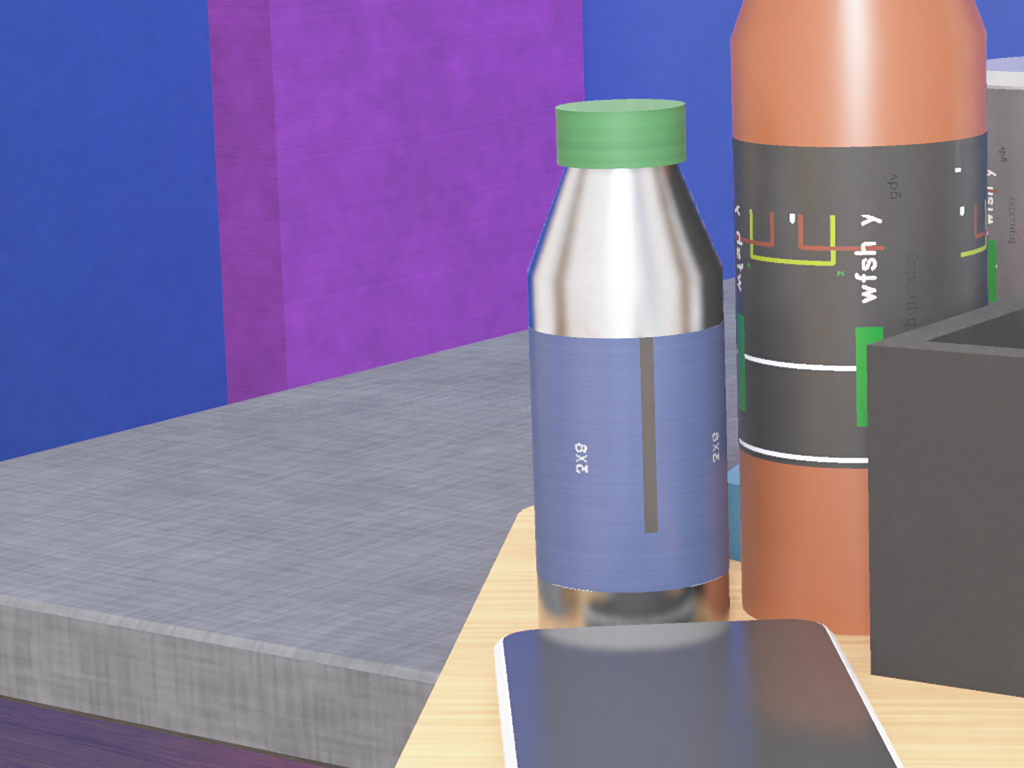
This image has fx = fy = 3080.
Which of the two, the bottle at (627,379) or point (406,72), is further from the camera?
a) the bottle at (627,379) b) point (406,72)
b

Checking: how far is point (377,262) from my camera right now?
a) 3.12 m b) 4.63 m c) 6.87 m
a

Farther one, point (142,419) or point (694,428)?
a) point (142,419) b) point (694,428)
a

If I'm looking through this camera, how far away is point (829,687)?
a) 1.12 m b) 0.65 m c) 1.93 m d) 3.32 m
b

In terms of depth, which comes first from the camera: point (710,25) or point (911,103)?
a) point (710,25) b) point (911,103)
b

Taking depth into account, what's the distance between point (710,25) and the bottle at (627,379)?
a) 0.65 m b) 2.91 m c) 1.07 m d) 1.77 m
b

